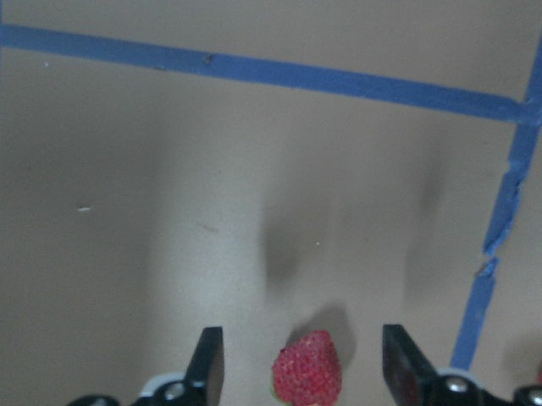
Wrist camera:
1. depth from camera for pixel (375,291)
That's 7.2 inches.
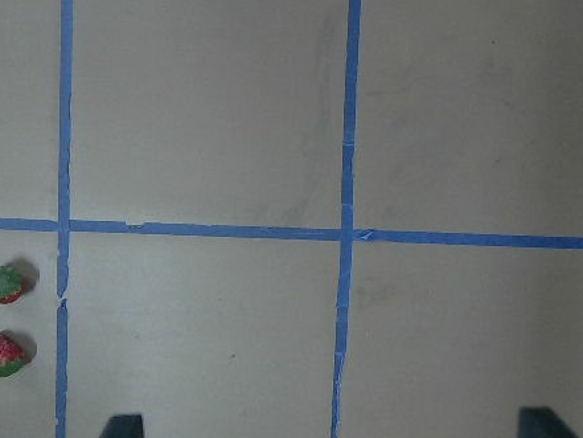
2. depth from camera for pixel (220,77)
That's 20.3 inches.
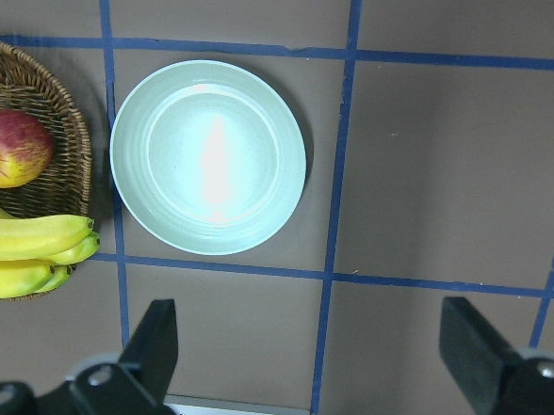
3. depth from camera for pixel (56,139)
That's 17.9 inches.
